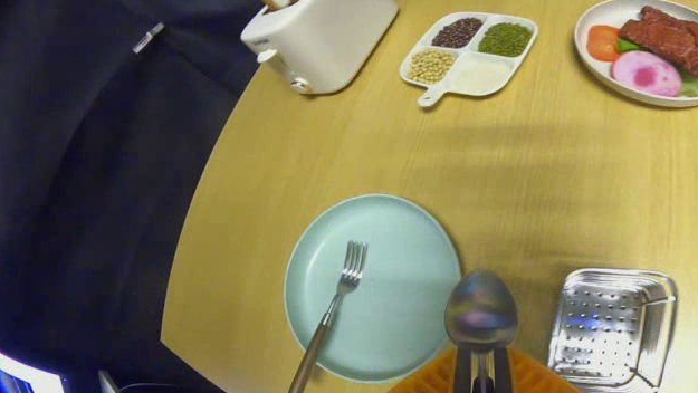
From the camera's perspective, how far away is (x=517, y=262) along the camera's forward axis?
289 millimetres

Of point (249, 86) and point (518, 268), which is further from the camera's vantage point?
point (249, 86)

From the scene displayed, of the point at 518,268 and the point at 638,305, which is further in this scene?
the point at 518,268

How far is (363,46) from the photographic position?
0.52 m

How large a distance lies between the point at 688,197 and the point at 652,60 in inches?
7.19

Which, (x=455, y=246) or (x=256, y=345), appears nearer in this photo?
(x=455, y=246)

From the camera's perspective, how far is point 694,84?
0.753 feet

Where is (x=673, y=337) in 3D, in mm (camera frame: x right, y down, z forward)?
(243, 133, 182)

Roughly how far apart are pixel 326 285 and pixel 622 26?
1.586 ft

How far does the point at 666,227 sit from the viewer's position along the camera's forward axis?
22.1cm

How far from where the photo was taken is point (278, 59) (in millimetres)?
478

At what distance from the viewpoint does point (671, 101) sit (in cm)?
23.9

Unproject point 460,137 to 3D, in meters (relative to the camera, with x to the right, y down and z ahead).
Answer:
(0.119, -0.074, 0.381)

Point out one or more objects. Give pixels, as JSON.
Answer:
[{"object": "spoon", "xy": [481, 310]}]

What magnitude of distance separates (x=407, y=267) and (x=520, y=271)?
109mm

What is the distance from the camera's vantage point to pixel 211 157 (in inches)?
25.92

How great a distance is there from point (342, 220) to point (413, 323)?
14.6 centimetres

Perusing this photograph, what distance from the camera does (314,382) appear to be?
1.175 ft
